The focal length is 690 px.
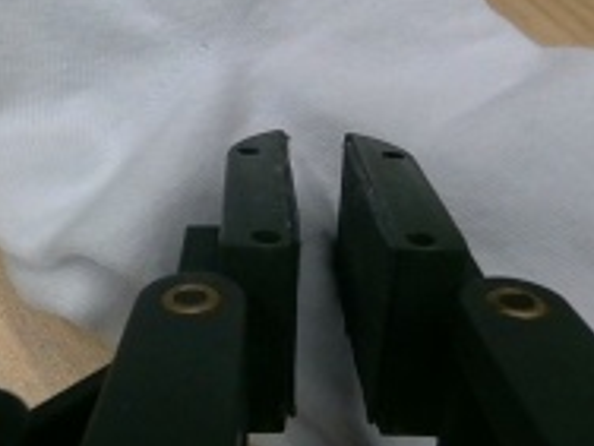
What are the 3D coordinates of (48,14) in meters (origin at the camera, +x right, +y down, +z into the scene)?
(-0.046, -0.039, 0.122)

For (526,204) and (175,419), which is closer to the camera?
(175,419)

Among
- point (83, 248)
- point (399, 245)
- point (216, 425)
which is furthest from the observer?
point (83, 248)

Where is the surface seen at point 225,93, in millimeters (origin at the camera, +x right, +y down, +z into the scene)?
(-12, -21, 111)

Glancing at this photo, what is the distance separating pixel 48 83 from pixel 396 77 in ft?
0.189

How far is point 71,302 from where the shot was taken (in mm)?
97

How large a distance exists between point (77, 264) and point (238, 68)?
4.3cm

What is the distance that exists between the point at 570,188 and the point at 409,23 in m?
0.039

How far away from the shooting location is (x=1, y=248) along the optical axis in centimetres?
11.2

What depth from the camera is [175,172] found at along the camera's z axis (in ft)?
0.330

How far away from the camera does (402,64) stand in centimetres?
11.5

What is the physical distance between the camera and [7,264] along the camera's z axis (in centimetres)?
11.2

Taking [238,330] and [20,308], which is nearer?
[238,330]

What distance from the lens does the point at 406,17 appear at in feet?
0.397

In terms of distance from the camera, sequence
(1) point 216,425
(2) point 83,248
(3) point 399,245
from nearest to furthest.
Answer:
(1) point 216,425 < (3) point 399,245 < (2) point 83,248

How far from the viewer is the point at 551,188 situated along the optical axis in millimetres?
117

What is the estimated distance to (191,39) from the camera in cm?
11.9

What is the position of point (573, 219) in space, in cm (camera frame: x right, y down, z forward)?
(4.5, -0.1, 11.6)

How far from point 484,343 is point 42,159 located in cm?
7.1

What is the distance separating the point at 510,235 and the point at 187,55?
61 mm

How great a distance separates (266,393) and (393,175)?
0.031m

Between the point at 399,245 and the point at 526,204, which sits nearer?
the point at 399,245

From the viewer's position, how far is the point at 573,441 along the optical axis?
0.054 metres
